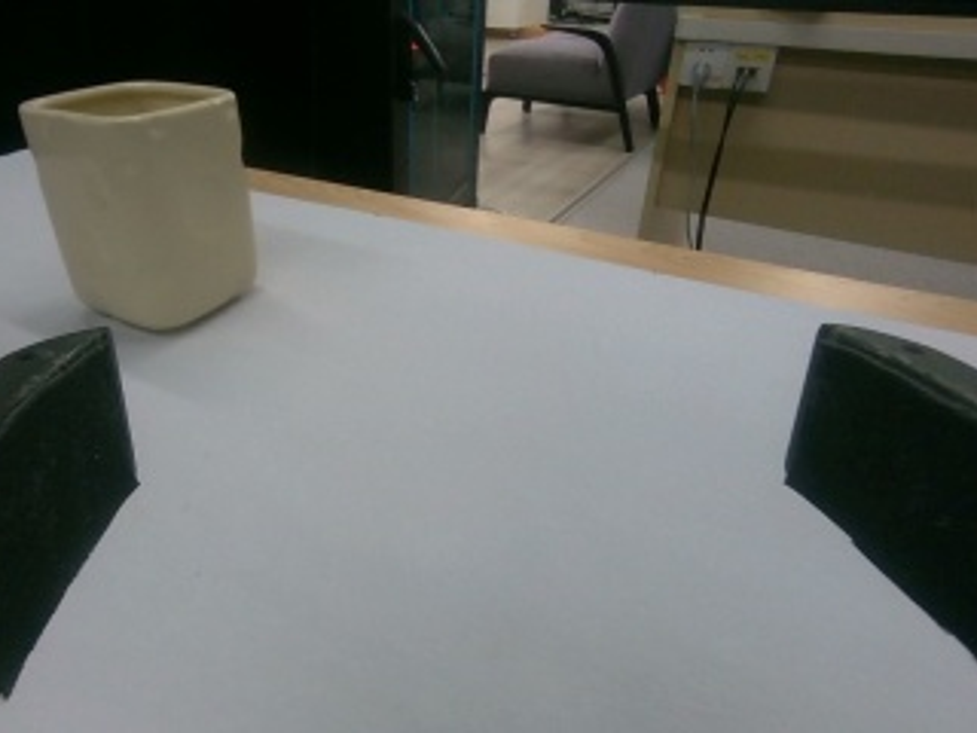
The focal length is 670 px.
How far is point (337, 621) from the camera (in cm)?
20.0
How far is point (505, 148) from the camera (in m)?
3.23
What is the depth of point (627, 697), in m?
0.18
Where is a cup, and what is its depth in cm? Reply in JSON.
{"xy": [135, 142], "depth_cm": 28.8}
